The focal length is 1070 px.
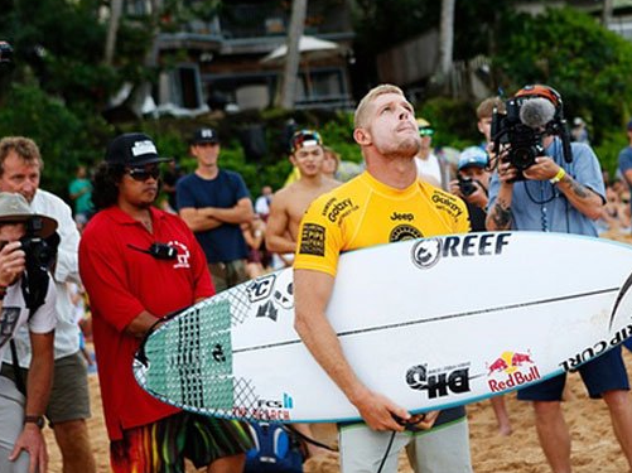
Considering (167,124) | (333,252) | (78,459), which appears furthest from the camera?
(167,124)

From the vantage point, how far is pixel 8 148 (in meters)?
4.87

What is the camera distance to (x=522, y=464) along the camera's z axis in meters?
5.51

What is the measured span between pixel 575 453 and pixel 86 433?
251cm

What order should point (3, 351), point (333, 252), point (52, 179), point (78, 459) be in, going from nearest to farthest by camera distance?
1. point (333, 252)
2. point (3, 351)
3. point (78, 459)
4. point (52, 179)

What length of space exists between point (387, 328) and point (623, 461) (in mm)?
2399

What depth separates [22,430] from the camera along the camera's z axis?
4.17m

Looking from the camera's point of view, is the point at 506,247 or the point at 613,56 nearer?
the point at 506,247

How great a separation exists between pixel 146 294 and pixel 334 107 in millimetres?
23516

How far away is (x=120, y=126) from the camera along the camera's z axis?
72.0 feet

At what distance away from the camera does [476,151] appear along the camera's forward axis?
6143mm

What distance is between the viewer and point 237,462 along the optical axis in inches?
174

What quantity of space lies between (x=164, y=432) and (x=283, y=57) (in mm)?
22691

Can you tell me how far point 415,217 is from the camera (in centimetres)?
357

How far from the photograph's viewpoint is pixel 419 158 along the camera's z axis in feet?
25.1

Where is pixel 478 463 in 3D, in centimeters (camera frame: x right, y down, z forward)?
(86, 120, 565)

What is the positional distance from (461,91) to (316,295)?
23409mm

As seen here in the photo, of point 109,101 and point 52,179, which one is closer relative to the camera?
point 52,179

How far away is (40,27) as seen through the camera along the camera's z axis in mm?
22366

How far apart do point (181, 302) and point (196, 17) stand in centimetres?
2072

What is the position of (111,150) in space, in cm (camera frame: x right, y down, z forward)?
(-87, -36, 453)

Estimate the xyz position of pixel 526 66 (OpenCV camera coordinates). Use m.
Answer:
(4.98, -4.03, 25.26)

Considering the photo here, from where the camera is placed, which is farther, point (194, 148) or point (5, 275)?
point (194, 148)
